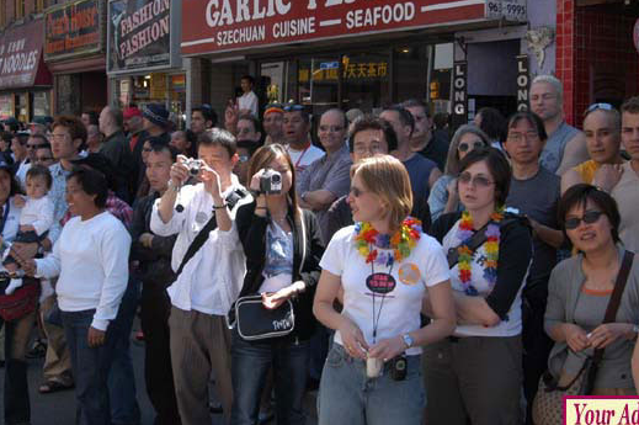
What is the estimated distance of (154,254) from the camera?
4766 mm

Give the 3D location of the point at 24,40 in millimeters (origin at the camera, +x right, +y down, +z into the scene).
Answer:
(-8674, -5059, 22490)

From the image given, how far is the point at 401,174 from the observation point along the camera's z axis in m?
3.31

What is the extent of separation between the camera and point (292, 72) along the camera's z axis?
13.2 m

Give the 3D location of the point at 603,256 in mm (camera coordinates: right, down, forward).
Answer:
(1243, 193, 3460)

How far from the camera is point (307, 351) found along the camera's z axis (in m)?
4.06

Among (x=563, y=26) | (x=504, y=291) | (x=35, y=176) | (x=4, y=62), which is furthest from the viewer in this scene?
(x=4, y=62)

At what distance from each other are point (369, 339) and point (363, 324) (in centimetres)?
7

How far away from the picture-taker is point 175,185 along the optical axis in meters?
4.12

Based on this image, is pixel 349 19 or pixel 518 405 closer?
pixel 518 405

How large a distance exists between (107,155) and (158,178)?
122 inches

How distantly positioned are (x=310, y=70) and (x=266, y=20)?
1.34 metres

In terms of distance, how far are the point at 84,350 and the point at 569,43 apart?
6052mm

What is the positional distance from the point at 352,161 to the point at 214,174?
5.01 ft

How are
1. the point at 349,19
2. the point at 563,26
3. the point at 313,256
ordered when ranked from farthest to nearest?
the point at 349,19
the point at 563,26
the point at 313,256

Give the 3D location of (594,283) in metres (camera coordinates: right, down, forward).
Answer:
(1.22, 0.32, 3.51)

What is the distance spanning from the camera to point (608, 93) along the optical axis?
852 cm

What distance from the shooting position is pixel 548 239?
4.13 metres

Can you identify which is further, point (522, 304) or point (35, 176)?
point (35, 176)

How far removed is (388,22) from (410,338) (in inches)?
275

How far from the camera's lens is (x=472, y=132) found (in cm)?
462

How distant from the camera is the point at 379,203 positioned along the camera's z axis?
128 inches

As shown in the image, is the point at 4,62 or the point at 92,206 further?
the point at 4,62
